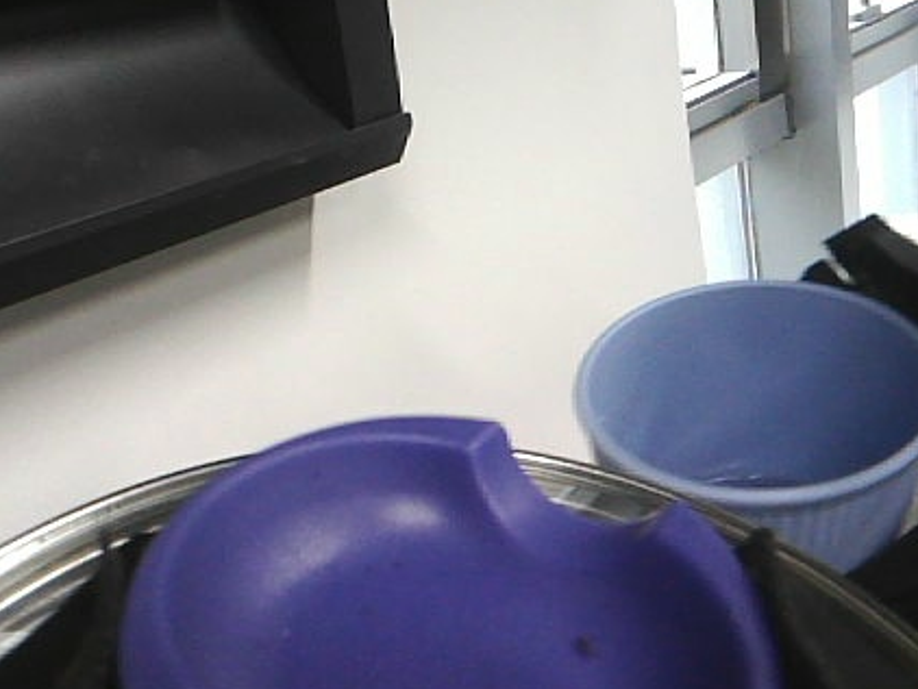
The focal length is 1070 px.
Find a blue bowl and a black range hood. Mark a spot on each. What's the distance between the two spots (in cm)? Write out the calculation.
Blue bowl: at (401, 668), depth ~ 9.5 cm
Black range hood: at (48, 55), depth ~ 41.5 cm
Gap across the image ~ 19.8 cm
Depth gap = 41.5 - 9.5 = 32.0 cm
Total distance = sqrt(gap across the image**2 + depth gap**2) = sqrt(19.8**2 + 32.0**2) = 37.6 cm
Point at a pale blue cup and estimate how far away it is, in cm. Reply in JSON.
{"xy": [788, 403], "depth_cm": 29.0}
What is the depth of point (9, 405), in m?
0.439
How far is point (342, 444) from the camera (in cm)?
10.7
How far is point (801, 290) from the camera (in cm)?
28.0
